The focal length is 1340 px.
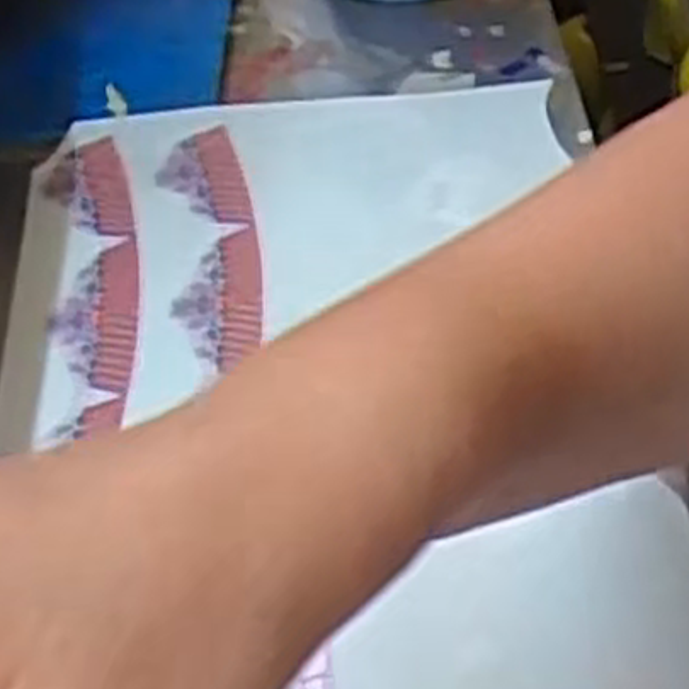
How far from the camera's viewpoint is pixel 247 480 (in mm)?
224

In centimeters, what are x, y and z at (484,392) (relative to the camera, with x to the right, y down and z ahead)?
(2.6, 0.9, 25.2)

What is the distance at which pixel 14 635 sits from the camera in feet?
0.65

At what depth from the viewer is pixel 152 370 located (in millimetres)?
513

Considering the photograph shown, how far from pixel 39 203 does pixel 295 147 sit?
0.11 metres

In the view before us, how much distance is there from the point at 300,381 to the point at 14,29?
0.44 m

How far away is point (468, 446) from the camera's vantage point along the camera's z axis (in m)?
0.25

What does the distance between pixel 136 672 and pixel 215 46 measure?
0.49m

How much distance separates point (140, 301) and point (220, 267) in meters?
0.04

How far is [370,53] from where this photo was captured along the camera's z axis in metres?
0.64

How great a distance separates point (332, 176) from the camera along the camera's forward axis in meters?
0.59

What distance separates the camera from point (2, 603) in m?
0.20

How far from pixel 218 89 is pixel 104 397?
0.18 meters

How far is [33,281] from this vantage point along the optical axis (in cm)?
55.5

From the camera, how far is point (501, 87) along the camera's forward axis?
0.61m

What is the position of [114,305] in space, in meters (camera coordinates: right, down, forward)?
(-0.091, -0.016, 0.544)

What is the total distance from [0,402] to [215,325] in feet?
0.28

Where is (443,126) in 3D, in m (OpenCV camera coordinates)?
(0.045, -0.099, 0.598)
